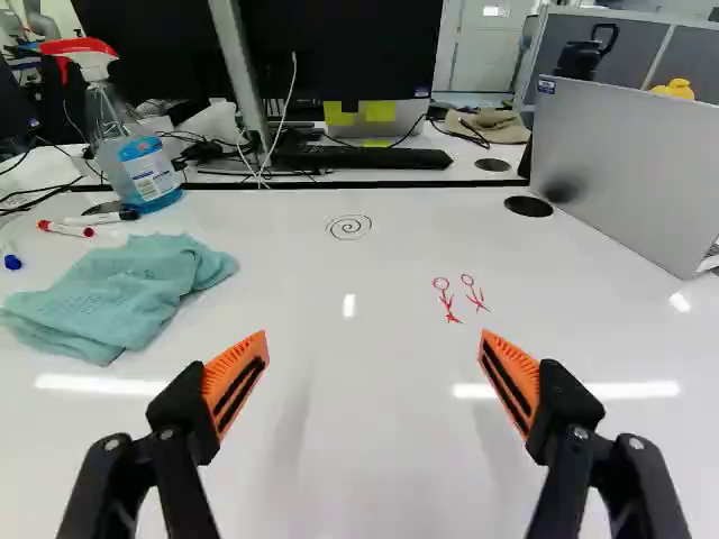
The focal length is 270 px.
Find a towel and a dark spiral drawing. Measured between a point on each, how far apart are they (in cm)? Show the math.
Towel: at (118, 294), depth ~ 30.5 cm
Dark spiral drawing: at (349, 228), depth ~ 46.6 cm
Gap in the image plane ~ 27.7 cm
Depth gap = 46.6 - 30.5 = 16.1 cm
Straight-line distance = sqrt(gap in the image plane**2 + depth gap**2) = sqrt(27.7**2 + 16.1**2) = 32.0 cm
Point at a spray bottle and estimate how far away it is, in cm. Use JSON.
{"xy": [136, 152], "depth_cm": 45.6}
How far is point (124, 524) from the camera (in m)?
0.088
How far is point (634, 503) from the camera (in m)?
0.084
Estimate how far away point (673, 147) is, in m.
0.290
